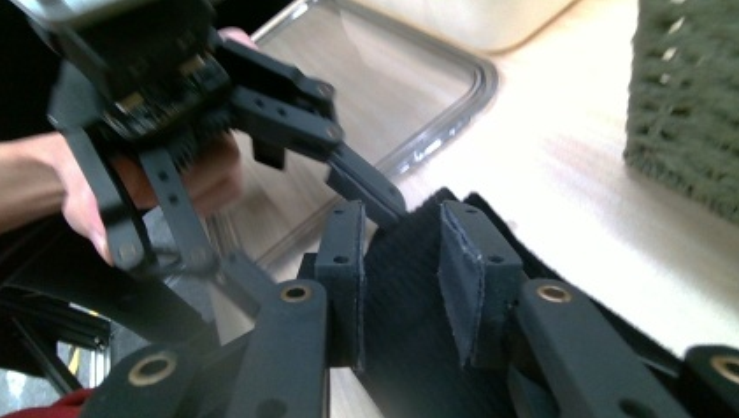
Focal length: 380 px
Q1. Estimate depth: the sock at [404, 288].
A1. 13.6 cm

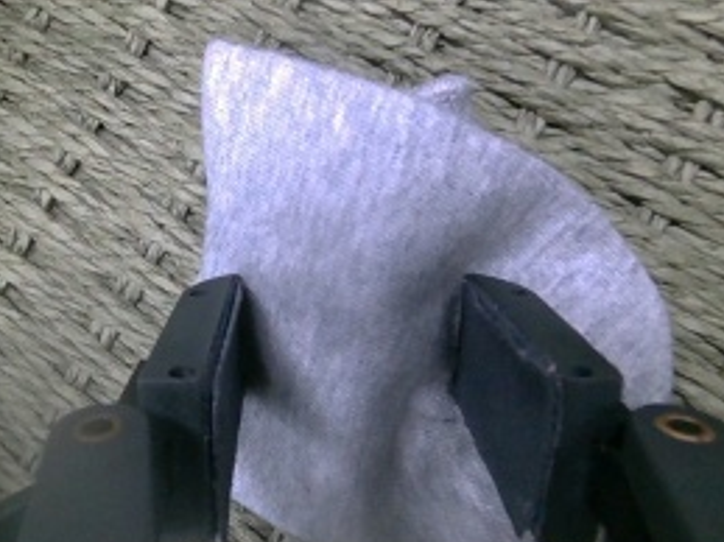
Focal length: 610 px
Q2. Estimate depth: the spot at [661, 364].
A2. 9.6 cm

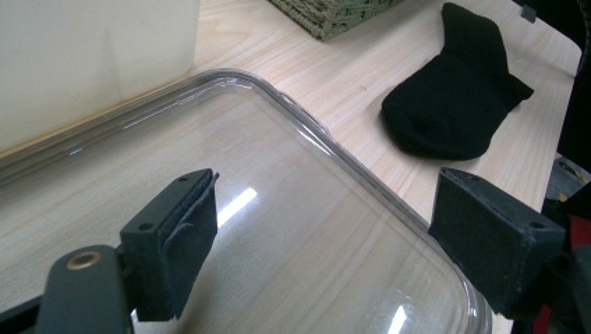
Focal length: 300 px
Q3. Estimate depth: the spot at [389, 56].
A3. 25.9 cm

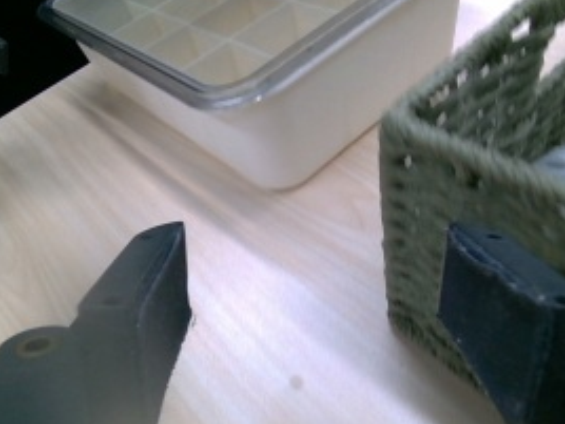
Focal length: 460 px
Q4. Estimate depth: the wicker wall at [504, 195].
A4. 11.6 cm

